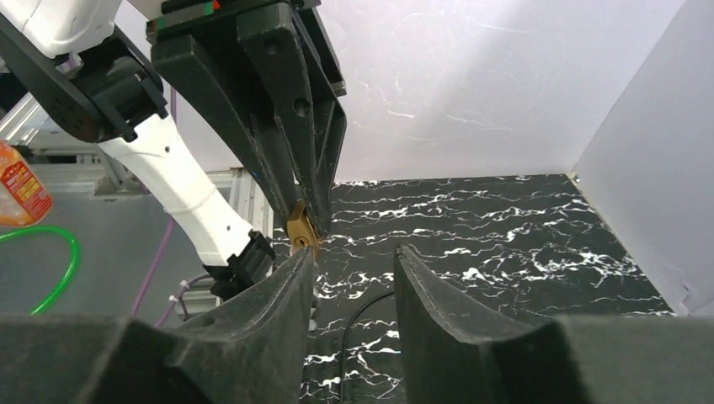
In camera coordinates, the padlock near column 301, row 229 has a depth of 203 mm.
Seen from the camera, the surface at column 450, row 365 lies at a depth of 63 mm.
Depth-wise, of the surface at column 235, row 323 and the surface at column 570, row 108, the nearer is the surface at column 235, row 323.
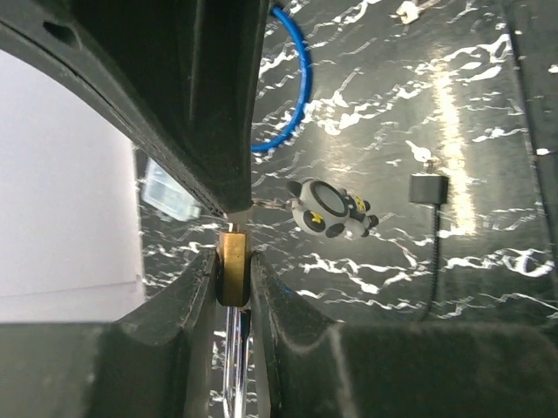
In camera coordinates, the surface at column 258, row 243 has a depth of 602 mm.
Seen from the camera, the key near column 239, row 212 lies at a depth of 134 mm.
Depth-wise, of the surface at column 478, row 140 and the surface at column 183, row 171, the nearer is the surface at column 183, row 171.
